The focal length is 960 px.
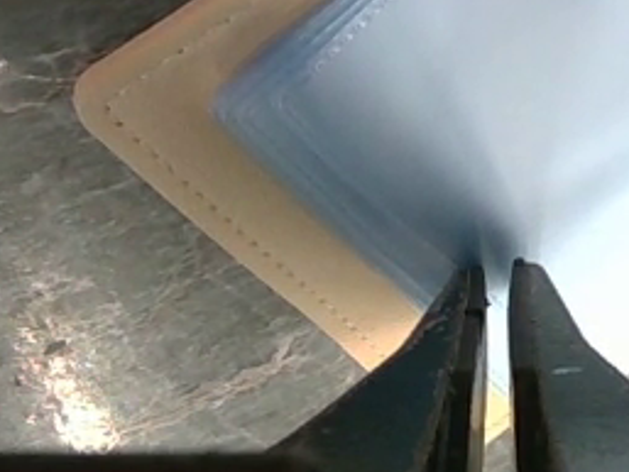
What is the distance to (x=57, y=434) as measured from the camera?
0.497 ft

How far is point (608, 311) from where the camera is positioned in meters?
0.159

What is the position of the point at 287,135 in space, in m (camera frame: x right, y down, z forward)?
(-0.003, -0.013, 0.124)

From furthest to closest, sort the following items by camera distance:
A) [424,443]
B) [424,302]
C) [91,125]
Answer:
1. [424,302]
2. [91,125]
3. [424,443]

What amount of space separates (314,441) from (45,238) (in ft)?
0.194

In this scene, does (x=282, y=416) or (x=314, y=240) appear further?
(x=282, y=416)

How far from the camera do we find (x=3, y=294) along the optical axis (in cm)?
13.4

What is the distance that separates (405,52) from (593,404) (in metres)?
0.052

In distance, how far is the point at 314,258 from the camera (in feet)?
0.458

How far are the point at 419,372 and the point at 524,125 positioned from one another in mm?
46

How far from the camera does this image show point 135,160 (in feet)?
0.411

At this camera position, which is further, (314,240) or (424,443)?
(314,240)

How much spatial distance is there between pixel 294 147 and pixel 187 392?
0.156 ft

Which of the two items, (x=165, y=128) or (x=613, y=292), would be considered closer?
(x=165, y=128)

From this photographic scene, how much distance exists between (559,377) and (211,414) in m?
0.075

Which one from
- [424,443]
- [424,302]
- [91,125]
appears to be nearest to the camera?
[424,443]

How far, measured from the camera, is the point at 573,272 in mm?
151

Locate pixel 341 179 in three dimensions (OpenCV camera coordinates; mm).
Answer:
(4, -8, 130)

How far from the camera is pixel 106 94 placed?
0.389 ft

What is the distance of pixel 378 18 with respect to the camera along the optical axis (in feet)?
0.383

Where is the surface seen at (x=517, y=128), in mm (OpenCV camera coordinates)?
(28, -15, 131)

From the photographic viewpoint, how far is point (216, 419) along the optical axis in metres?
0.159

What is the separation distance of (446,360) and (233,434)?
0.067 m
